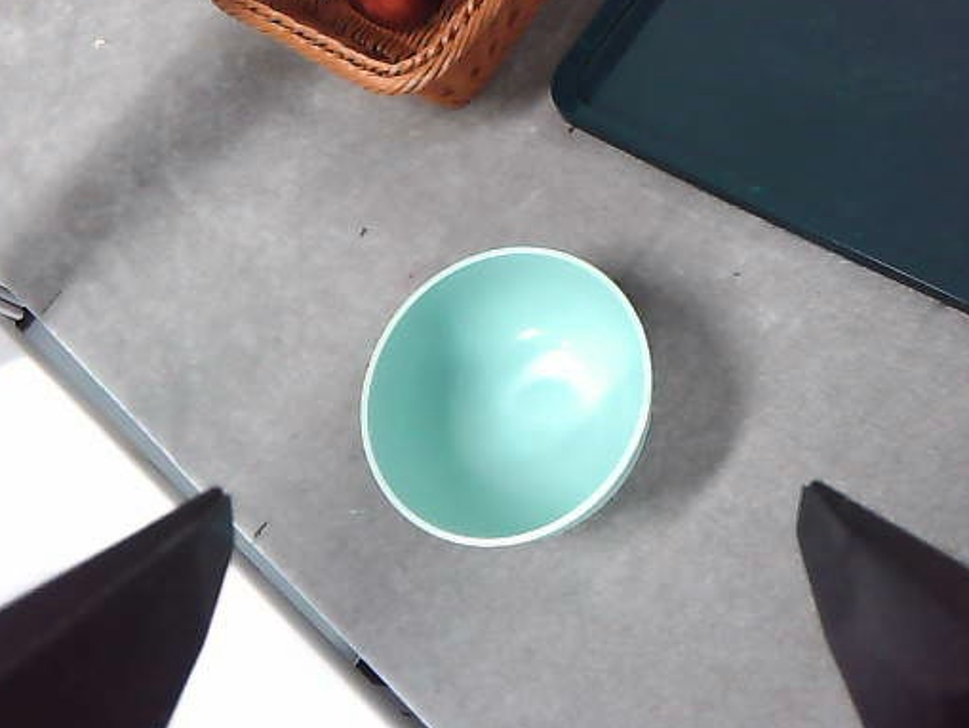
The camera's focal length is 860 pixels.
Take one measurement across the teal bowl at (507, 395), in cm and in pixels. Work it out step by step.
Real size ≈ 11.9 cm
Opposite edges: (506, 248), (506, 544)
Apparent size = 544 − 248 = 296 px
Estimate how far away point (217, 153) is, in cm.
51.9
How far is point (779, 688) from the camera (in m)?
0.31
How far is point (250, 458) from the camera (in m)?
0.42
